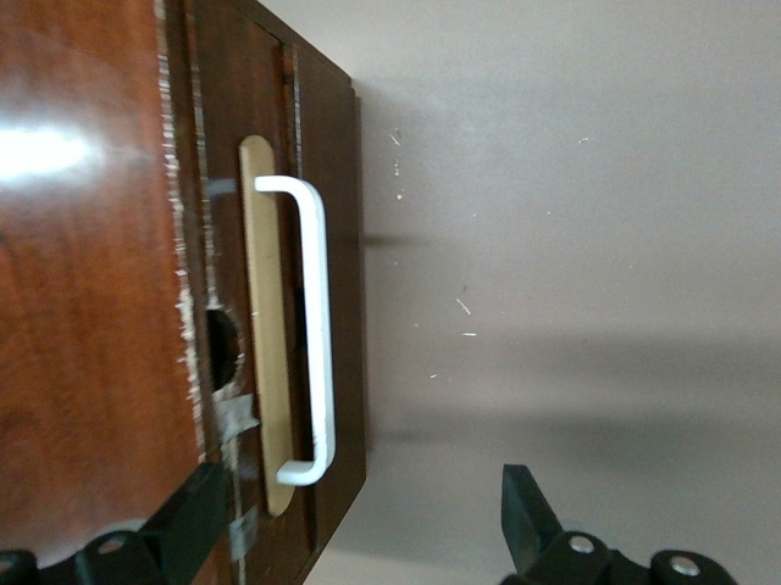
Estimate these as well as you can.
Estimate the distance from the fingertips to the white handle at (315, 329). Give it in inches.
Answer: Approx. 3.6 inches.
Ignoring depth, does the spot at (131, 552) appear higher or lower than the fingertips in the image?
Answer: Lower.
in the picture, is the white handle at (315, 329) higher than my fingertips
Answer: Yes.
